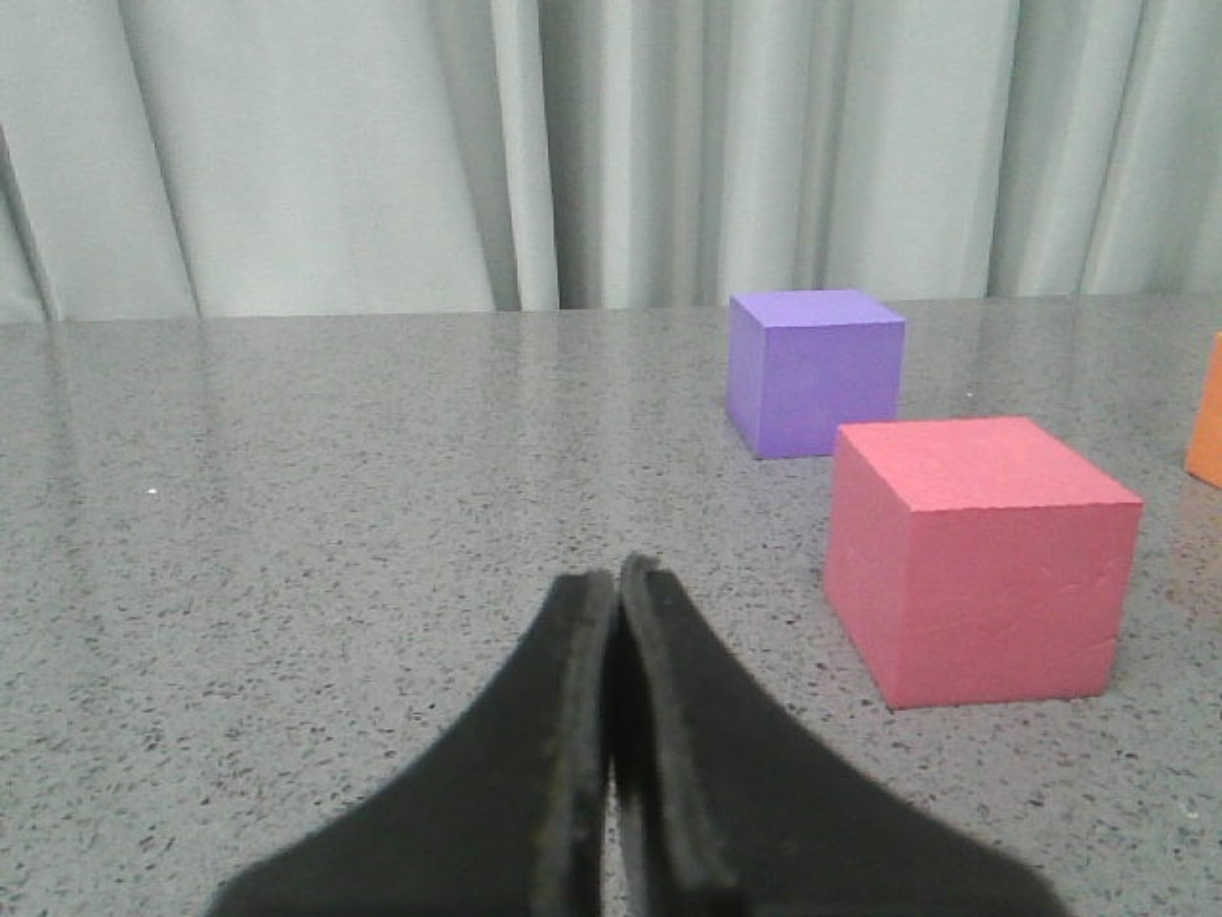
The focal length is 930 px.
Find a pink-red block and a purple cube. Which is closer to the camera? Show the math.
Pink-red block: pixel (982, 545), depth ≈ 23.5 cm
Purple cube: pixel (816, 354), depth ≈ 39.1 cm
Depths: 23.5 < 39.1
Answer: pink-red block
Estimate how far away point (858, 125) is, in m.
0.66
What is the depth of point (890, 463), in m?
0.26
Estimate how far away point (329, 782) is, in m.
0.23
